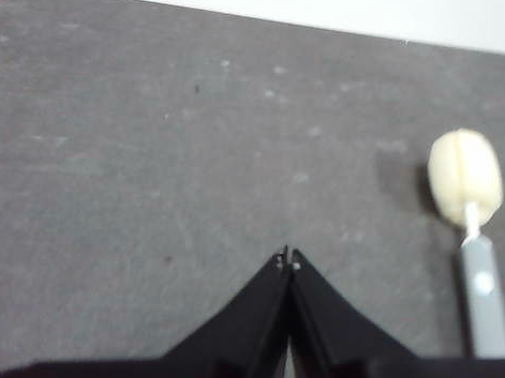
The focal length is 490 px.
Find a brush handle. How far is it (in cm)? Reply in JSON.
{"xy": [490, 335], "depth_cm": 27.6}
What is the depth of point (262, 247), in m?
0.320
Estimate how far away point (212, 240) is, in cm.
31.7
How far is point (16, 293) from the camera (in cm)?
25.7
